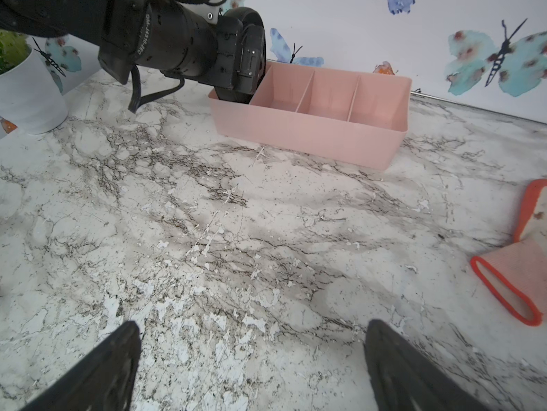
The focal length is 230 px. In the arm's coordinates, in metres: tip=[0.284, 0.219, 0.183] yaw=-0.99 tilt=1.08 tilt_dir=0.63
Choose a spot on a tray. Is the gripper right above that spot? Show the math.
Tray: at (303, 118)
Spot straight below the gripper: (262, 361)
Error right in the picture ≈ 0.068 m
Error up in the picture ≈ 0.268 m
Picture right, in the arm's axes = (cos(yaw), sin(yaw)) = (cos(-0.99), sin(-0.99)) = (0.549, -0.836)
Picture up, in the arm's axes = (-sin(yaw), cos(yaw)) = (0.836, 0.549)
Move = error right * picture right + error up * picture up = 0.068 * (0.549, -0.836) + 0.268 * (0.836, 0.549) = (0.261, 0.090) m
Target = tip + move = (0.284, 0.219) + (0.261, 0.090) = (0.545, 0.309) m
Distance to move = sqrt(0.261^2 + 0.090^2) = 0.276 m
Lined up (within 0.02 m)? 0.276 >= 0.02, so no
